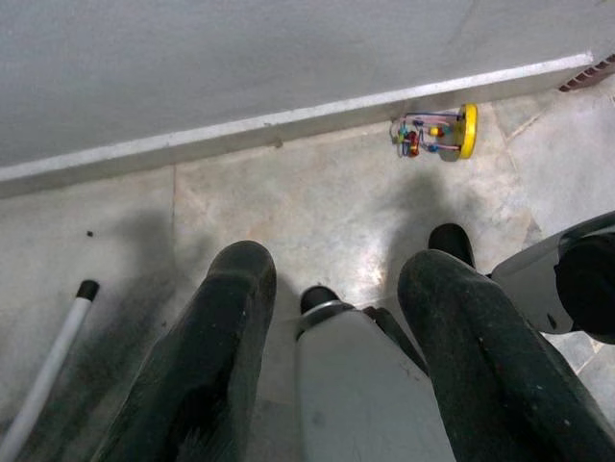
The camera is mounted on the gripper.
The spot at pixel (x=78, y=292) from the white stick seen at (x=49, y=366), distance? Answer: Estimated: 117 millimetres.
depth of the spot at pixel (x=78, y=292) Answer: Depth: 616 millimetres.
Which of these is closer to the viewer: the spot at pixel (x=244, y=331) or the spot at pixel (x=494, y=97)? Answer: Closer: the spot at pixel (x=244, y=331)
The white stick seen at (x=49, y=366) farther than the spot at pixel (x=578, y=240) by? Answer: The gap is 279 millimetres.
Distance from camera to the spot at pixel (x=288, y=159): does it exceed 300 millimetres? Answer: yes
